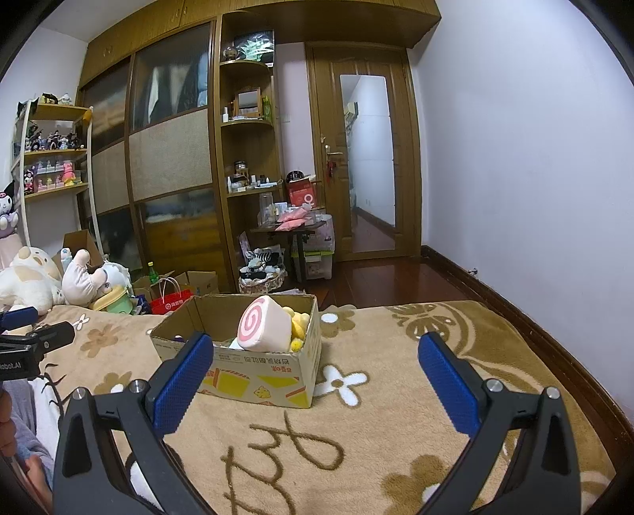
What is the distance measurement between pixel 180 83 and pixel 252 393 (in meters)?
1.778

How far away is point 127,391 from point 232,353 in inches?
9.24

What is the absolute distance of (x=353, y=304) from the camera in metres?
1.490

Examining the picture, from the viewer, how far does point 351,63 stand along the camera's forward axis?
5.167ft

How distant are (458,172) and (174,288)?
6.281 feet

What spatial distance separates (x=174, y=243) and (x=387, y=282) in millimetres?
1554

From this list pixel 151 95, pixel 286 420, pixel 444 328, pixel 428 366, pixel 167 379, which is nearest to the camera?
pixel 167 379

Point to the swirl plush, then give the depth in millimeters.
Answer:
[264, 326], 276 millimeters

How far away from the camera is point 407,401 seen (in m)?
0.284

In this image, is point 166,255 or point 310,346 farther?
point 166,255

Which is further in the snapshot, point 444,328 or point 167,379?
point 444,328

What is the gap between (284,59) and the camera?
1.538 meters

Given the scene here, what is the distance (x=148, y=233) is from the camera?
1457mm

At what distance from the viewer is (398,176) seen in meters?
1.929

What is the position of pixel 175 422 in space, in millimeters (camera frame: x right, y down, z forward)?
(-50, 56, 62)

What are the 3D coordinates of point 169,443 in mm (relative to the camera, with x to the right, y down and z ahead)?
(-207, 253, 227)

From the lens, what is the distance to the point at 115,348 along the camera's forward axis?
1.382ft

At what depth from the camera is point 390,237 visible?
215.4 cm
